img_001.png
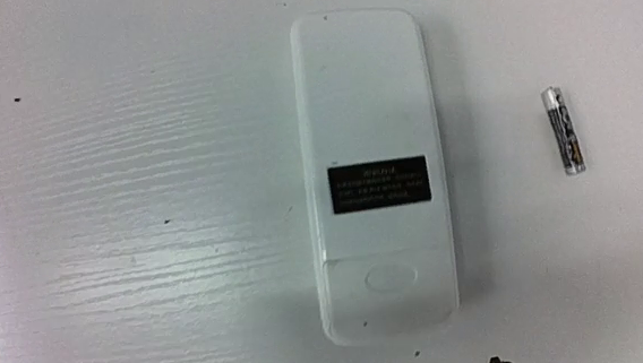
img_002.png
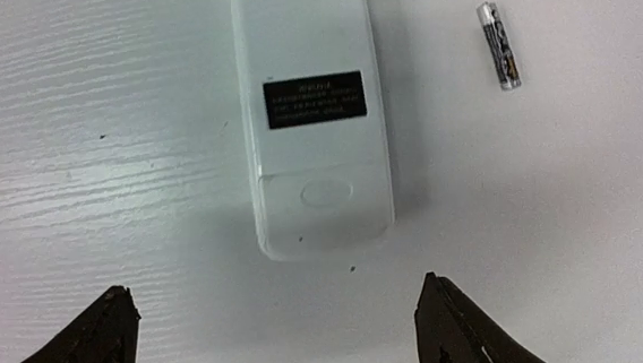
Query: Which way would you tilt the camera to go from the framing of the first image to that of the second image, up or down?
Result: Down
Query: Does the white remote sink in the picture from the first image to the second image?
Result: No
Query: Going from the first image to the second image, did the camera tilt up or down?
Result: Down
